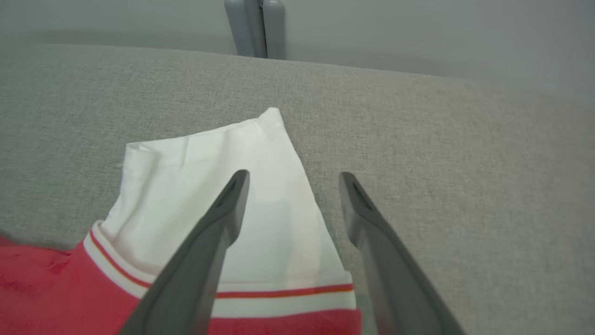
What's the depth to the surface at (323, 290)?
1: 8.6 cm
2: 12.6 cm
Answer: 2: 12.6 cm
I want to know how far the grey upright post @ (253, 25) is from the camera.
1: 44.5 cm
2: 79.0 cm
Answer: 1: 44.5 cm
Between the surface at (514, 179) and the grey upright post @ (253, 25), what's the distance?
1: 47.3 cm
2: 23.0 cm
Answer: 1: 47.3 cm
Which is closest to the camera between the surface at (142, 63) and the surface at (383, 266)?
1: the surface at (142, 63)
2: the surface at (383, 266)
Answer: 2: the surface at (383, 266)
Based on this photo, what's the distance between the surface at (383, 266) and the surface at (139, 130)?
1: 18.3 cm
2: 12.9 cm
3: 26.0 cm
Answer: 1: 18.3 cm
